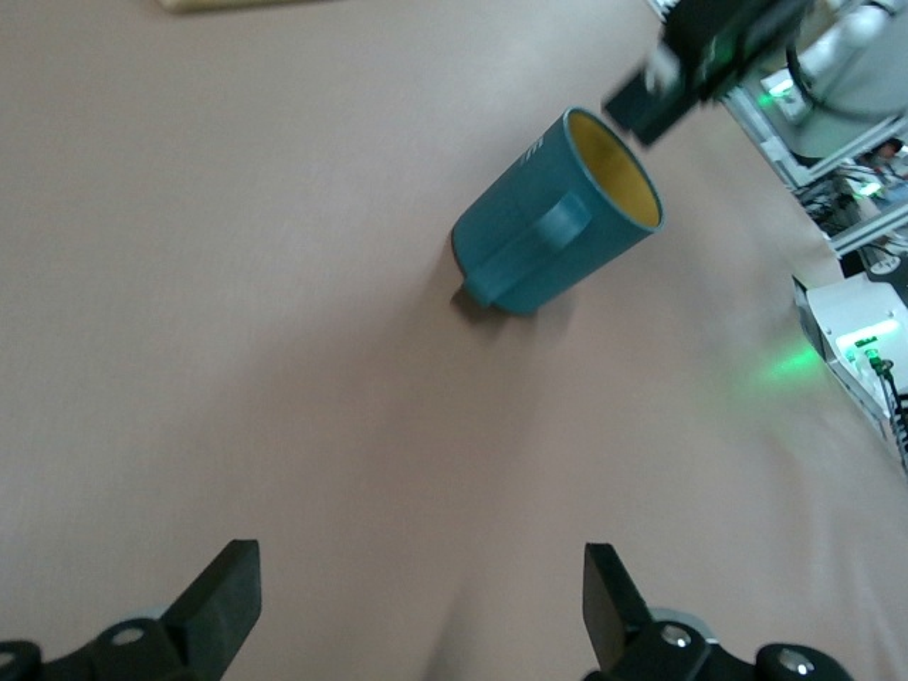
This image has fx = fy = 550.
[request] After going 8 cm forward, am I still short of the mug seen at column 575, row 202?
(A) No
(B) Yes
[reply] (B)
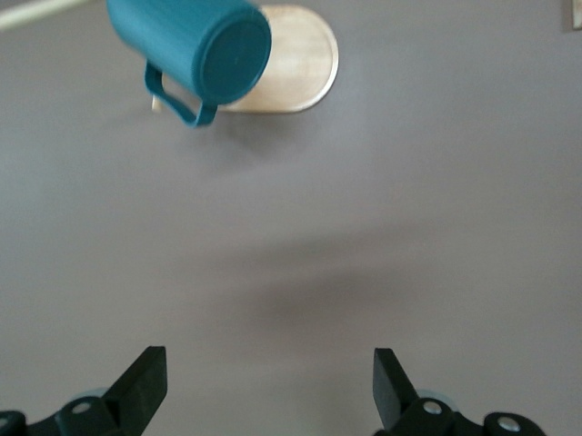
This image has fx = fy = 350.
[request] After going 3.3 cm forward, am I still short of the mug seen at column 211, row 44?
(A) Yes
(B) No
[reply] (A)
